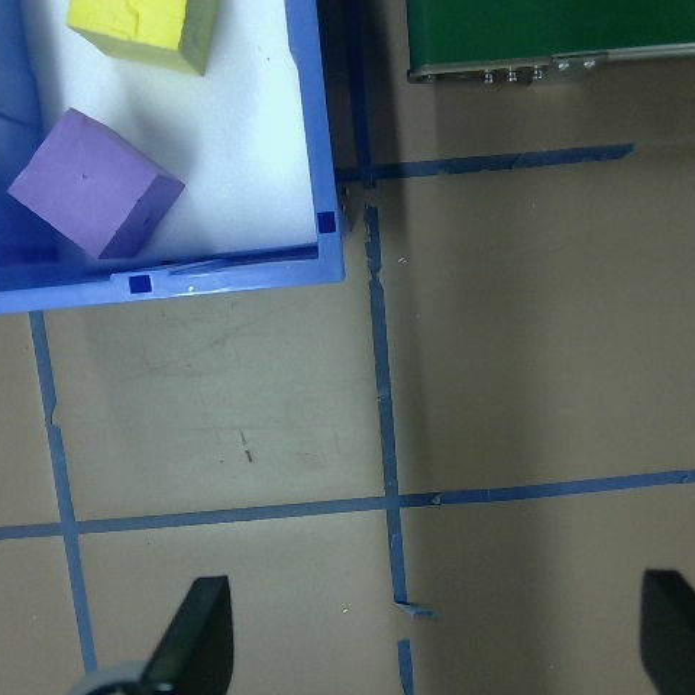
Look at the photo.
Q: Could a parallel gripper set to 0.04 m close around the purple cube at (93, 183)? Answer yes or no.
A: no
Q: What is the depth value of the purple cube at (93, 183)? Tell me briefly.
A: 0.366 m.
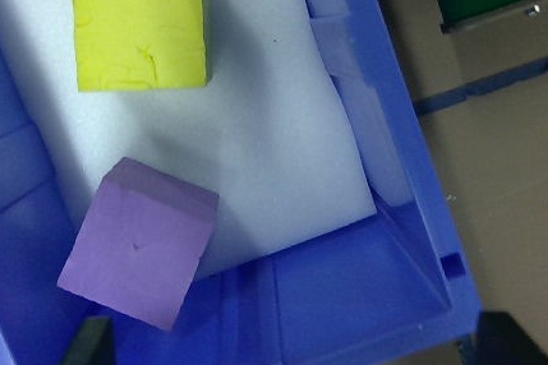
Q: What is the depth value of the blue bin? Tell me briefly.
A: 0.337 m.
